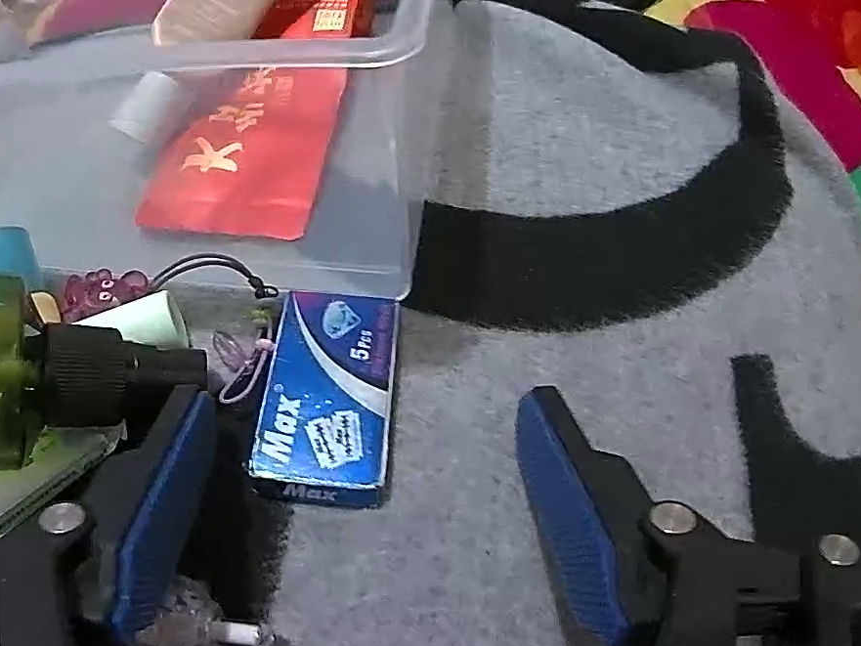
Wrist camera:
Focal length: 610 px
Is the blue Max box located at x=330, y=394 less than 40 mm wide?
A) Yes
B) No
Answer: A
Does the red packet need moving right or left to be centred horizontally in the frame?
A) left
B) right
Answer: B
Looking through the camera, how would the blue Max box located at x=330, y=394 have to move, left/right, up/down and forward/back, to end up at the red packet located at x=257, y=150?
A) 14 mm to the left, 50 mm down, 8 mm back
B) 14 mm to the left, 50 mm up, 8 mm back
Answer: B
